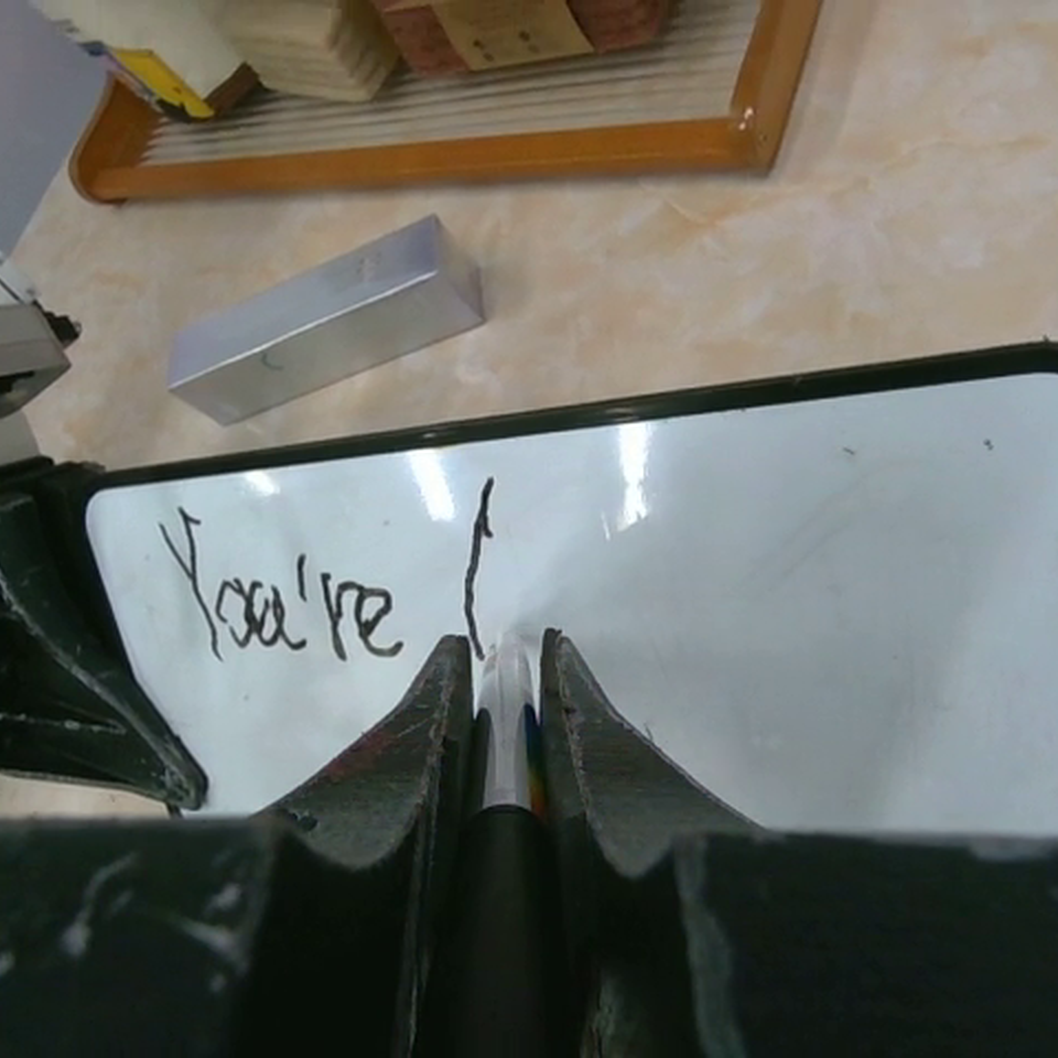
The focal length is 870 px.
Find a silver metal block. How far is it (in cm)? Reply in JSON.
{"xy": [406, 292], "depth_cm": 40.1}
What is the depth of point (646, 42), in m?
0.430
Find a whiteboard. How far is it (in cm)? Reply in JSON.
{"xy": [856, 600], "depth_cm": 18.6}
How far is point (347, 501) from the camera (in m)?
0.234
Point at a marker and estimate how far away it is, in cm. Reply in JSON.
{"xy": [508, 920], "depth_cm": 7.9}
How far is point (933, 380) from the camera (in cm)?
16.7
